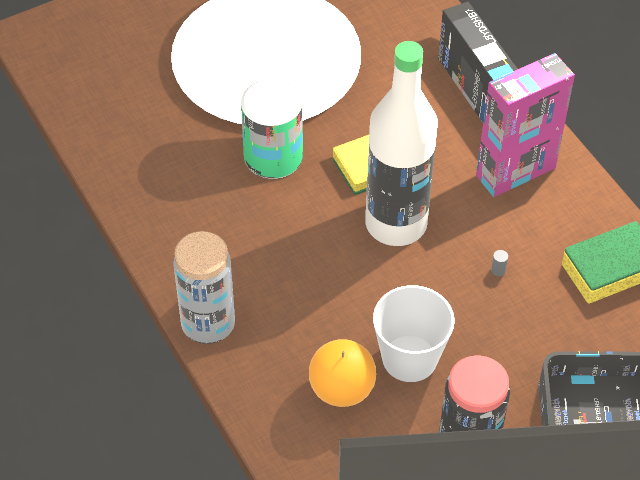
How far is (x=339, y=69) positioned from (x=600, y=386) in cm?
55.5

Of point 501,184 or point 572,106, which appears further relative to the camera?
point 572,106

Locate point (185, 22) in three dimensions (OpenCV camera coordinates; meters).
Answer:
(-0.179, -0.290, 2.047)

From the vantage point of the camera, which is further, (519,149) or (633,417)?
(519,149)

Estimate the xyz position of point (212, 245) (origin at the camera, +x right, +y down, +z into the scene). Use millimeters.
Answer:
(-117, 6, 1673)

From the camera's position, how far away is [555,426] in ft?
3.75

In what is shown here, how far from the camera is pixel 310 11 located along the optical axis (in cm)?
206.5

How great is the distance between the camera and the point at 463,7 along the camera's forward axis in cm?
195.9

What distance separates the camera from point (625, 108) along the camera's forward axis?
2.89 meters

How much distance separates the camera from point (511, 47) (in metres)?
2.98

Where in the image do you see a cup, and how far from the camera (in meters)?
(412, 330), 1.765 meters

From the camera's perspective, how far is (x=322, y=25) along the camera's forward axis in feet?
6.73

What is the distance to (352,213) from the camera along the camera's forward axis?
1.88 meters

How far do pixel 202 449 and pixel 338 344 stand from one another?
0.83 m

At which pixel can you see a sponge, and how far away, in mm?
(605, 262), 1798 mm

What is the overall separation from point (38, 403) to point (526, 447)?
1498 millimetres

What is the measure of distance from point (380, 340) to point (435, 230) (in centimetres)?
23.1

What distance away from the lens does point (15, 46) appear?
6.695 feet

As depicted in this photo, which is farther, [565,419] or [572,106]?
[572,106]
